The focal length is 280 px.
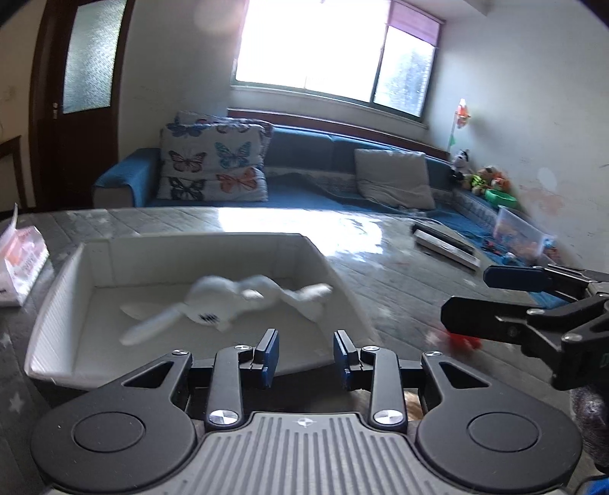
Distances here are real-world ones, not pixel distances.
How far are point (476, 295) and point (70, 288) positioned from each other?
570 mm

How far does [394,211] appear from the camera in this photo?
169.3 centimetres

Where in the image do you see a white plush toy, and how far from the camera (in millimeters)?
(228, 301), 264 millimeters

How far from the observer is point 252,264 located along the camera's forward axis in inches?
13.63

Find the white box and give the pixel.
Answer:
(57, 297)

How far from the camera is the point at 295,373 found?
0.618ft

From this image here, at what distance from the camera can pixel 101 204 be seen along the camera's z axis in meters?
0.937

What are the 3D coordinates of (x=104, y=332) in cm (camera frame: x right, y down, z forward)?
(-20.7, 6.4, 23.1)

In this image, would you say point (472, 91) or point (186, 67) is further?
point (472, 91)

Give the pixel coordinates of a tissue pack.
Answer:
[19, 262]

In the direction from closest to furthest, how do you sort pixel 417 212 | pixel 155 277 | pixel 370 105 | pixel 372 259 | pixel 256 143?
pixel 155 277 < pixel 372 259 < pixel 256 143 < pixel 417 212 < pixel 370 105

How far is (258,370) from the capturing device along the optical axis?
0.334 ft

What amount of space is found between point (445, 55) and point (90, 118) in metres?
3.253

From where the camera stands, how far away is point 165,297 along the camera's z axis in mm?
296

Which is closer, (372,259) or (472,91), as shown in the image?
(372,259)

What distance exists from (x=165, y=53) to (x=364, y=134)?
5.426 feet

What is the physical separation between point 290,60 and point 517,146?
6.641 ft

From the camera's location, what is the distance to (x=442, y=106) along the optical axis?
2235mm

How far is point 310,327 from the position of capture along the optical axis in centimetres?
30.8

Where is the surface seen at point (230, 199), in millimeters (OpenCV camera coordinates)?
(-391, -356, 1387)

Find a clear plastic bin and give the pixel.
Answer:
(522, 235)
